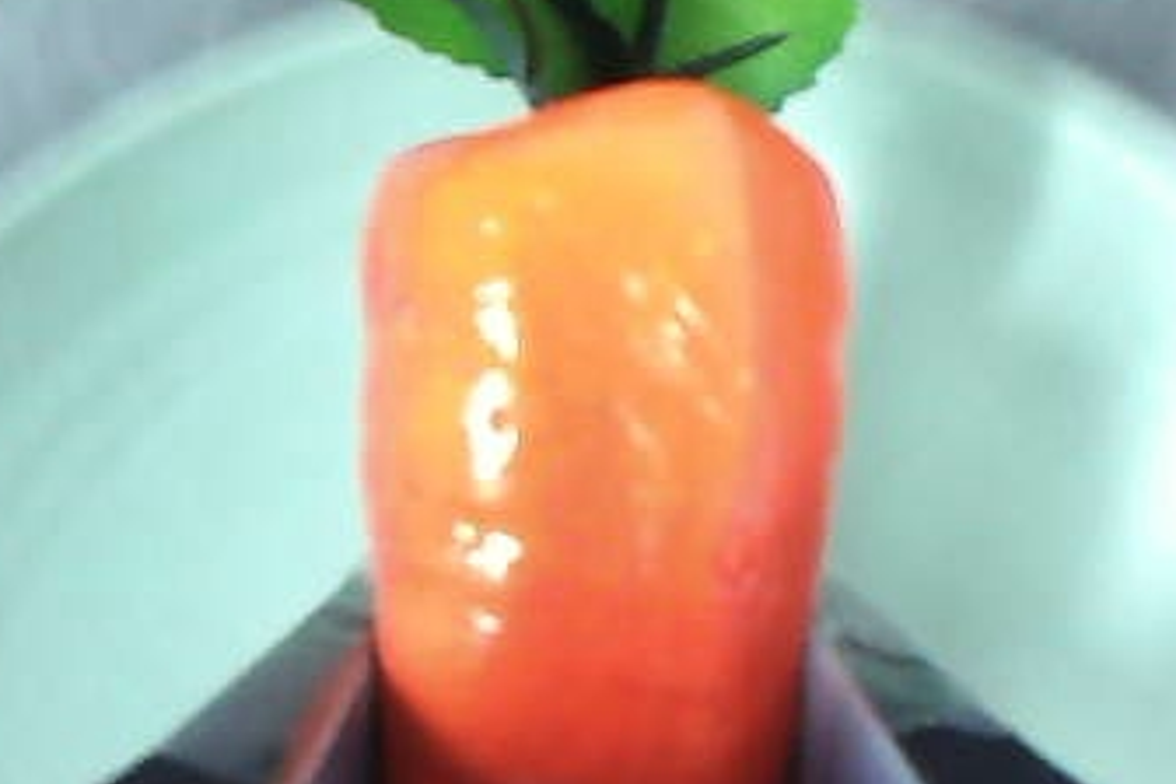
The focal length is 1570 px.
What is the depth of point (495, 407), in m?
0.105
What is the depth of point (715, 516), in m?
0.105
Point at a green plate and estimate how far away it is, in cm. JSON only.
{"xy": [1167, 495], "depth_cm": 18.9}
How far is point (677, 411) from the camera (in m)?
0.105
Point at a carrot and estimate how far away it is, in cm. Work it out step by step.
Pixel: (607, 292)
Edges: (376, 616), (810, 616)
Size in pixels = 810 − 376 = 434 px
Physical size ≈ 3.1 cm
Depth = focal length × physical size / size in pixels = 1570 × 3.1 / 434 = 11.2 cm
